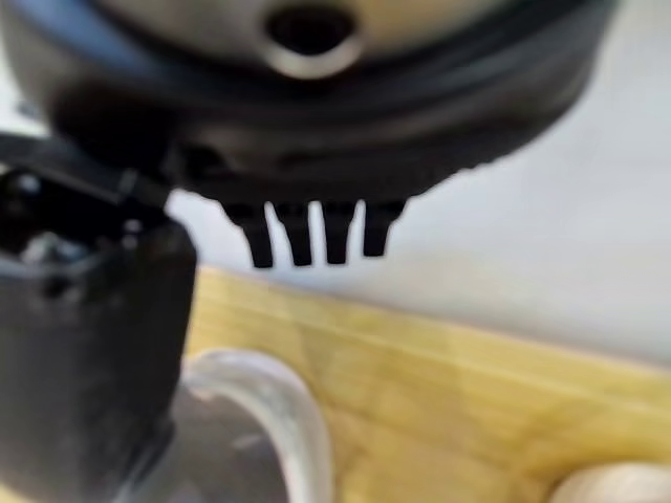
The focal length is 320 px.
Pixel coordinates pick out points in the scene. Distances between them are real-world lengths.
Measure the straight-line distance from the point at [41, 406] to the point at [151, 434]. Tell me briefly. ~32 mm
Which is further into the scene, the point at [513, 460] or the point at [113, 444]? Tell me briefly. The point at [513, 460], by depth.
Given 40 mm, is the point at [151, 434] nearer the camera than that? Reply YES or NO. NO.
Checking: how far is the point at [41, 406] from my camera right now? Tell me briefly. About 60 mm.
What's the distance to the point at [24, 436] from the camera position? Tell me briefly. Estimated at 61 mm.
